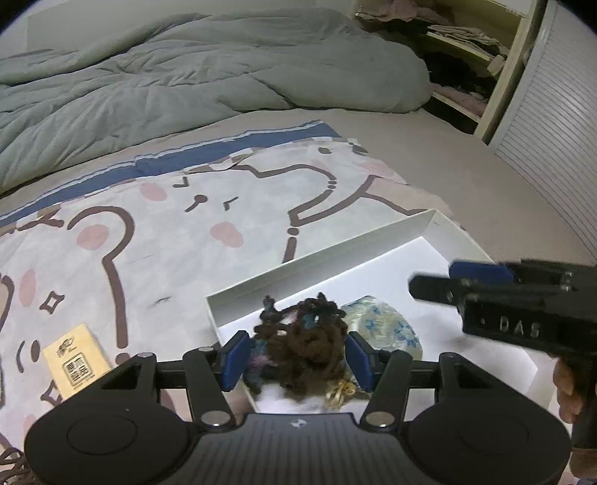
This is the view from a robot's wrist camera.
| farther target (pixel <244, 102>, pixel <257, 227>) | pixel <244, 102> |
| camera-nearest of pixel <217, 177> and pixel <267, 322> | pixel <267, 322> |
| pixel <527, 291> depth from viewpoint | 3.6 inches |
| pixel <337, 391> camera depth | 7.4 inches |
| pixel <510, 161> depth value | 30.2 inches |
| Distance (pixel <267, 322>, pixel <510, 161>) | 43.6 inches |
